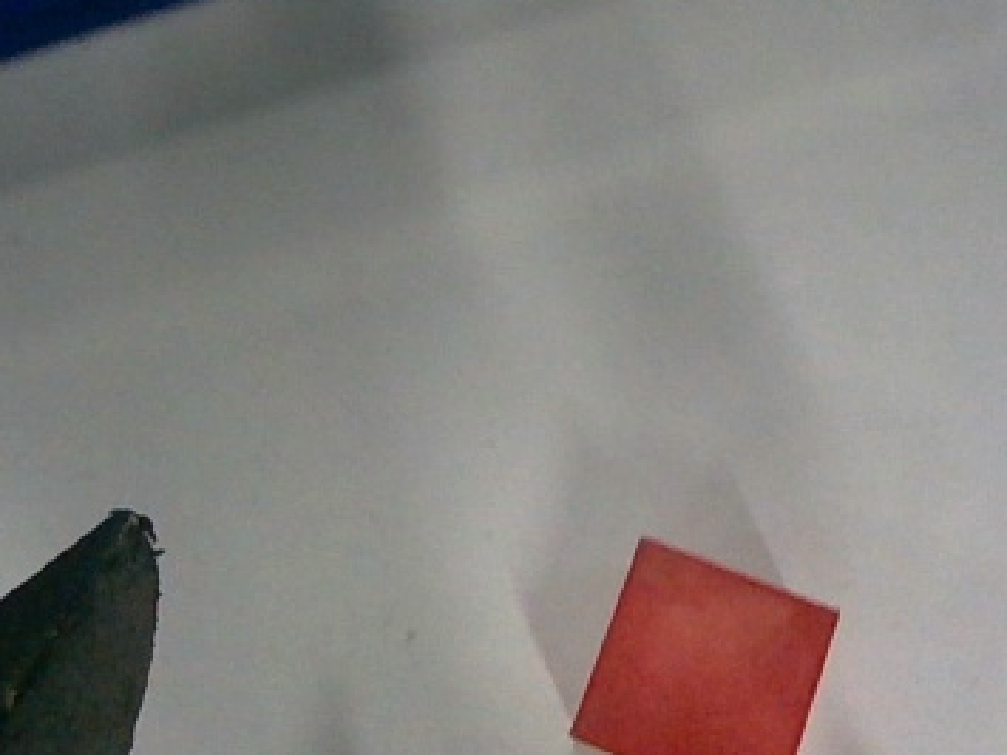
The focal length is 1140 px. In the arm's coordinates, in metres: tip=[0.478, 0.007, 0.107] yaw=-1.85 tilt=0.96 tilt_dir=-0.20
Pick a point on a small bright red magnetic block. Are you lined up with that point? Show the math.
Small bright red magnetic block: pixel (704, 679)
Where the gripper would land, going straight down: (640, 677)
Offset right in the image ≈ 0.011 m
Offset up in the image ≈ -0.001 m
Image right, in the arm's axes = (cos(yaw), sin(yaw)) = (cos(-1.85), sin(-1.85)) = (-0.276, -0.961)
Image up, in the arm's axes = (-sin(yaw), cos(yaw)) = (0.961, -0.276)
Move = offset right * image right + offset up * image up = 0.011 * (-0.276, -0.961) + (-0.001) * (0.961, -0.276) = (-0.004, -0.010) m
Target = tip + move = (0.478, 0.007) + (-0.004, -0.010) = (0.474, -0.003) m
Distance to move = sqrt((-0.004)^2 + (-0.010)^2) = 0.011 m
Lined up (within 0.02 m)? 0.011 < 0.02, so yes
